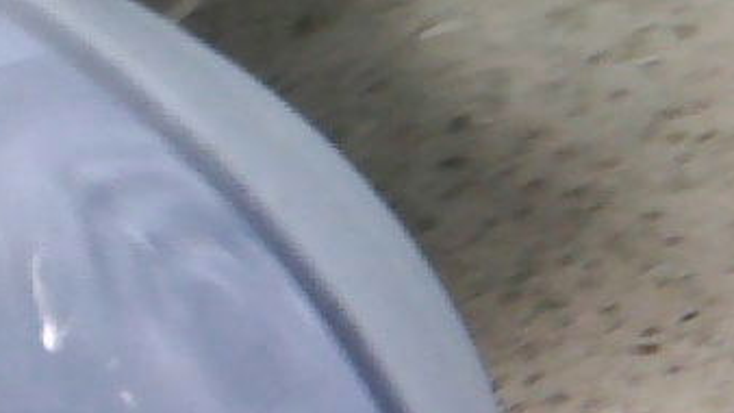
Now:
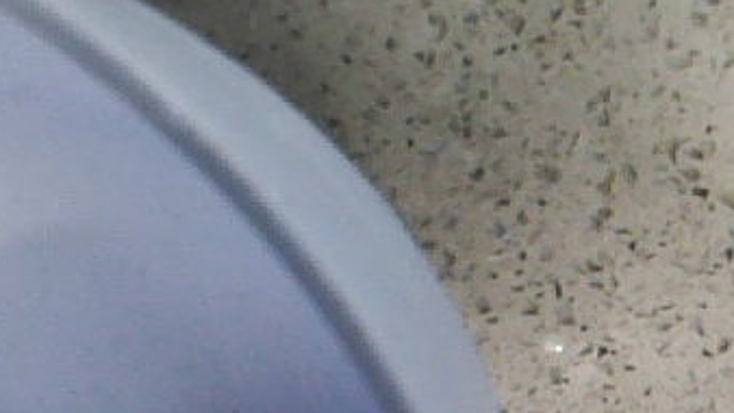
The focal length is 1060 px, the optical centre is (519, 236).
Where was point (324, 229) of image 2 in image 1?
moved
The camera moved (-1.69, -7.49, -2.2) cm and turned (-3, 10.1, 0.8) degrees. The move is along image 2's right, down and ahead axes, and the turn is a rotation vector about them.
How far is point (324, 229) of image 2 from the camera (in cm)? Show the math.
In image 1: it moved, so can't triangulate
Estimated depth ≈ 8.9 cm
